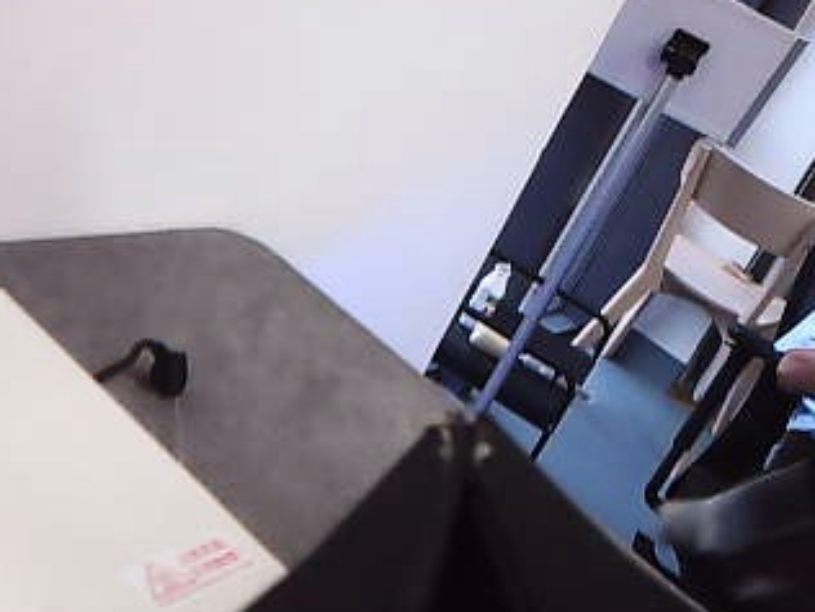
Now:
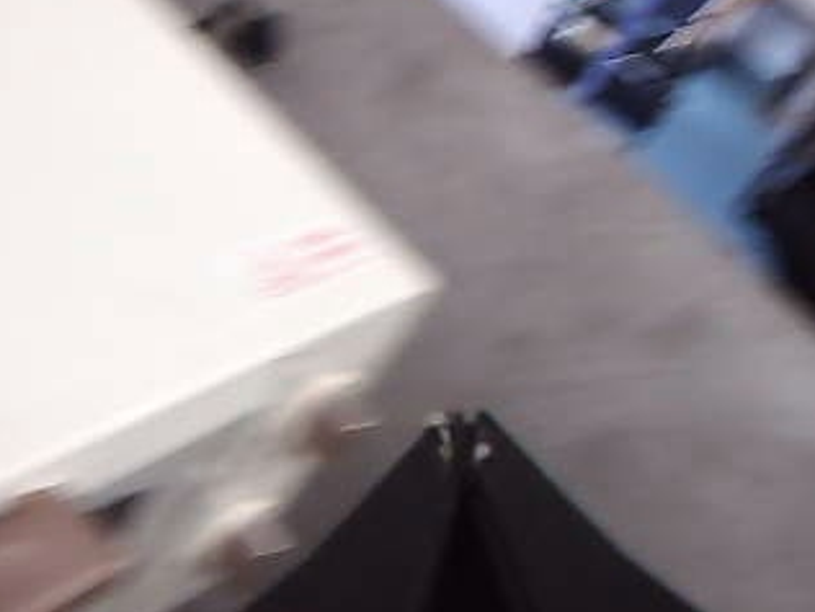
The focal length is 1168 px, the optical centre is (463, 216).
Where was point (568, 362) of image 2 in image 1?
out of view
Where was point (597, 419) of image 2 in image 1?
out of view
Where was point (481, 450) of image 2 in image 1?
on the gripper
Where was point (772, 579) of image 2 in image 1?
out of view
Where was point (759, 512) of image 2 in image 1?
out of view
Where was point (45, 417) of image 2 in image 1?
out of view
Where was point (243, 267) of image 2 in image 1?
[141, 579]
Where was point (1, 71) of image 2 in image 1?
out of view
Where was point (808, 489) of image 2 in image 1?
out of view
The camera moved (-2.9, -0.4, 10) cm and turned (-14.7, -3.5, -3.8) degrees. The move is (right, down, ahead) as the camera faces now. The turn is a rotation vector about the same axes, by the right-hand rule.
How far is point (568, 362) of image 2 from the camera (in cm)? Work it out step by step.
Match in image 1: out of view, so can't triangulate
Depth by eye ≈ 74.3 cm
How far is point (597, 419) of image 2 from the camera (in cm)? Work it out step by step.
Match in image 1: out of view, so can't triangulate
Depth by eye ≈ 71.5 cm
